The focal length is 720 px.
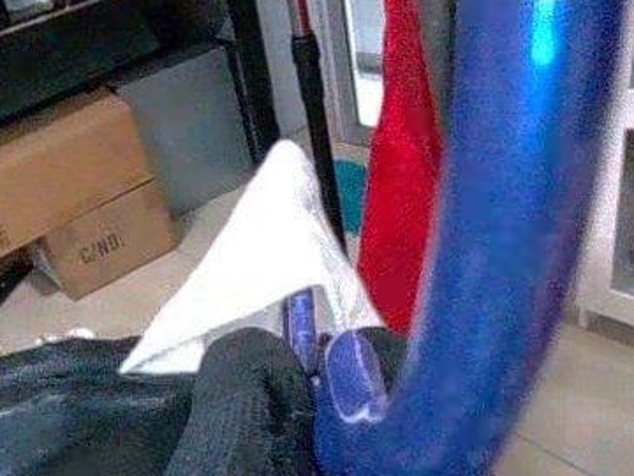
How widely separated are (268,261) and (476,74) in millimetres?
71

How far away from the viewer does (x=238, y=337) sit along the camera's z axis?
91 mm

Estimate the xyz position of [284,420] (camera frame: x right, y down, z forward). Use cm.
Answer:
(-0.3, 1.9, 7.1)

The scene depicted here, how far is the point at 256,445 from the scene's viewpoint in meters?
0.066

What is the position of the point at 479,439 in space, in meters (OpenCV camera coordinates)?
(0.013, 0.017, 0.058)

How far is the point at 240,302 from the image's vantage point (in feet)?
0.393

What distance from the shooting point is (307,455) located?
6.9 cm

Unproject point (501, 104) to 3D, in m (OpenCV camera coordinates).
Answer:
(0.013, -0.010, 0.055)

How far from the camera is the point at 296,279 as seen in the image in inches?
4.62

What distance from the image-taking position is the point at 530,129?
0.055m

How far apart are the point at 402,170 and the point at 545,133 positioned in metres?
0.513

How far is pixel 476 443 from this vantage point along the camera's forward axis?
5.8cm

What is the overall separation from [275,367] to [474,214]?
3.6 centimetres

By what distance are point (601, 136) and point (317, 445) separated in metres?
0.038

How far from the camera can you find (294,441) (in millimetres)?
69

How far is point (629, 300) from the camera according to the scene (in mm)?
1174
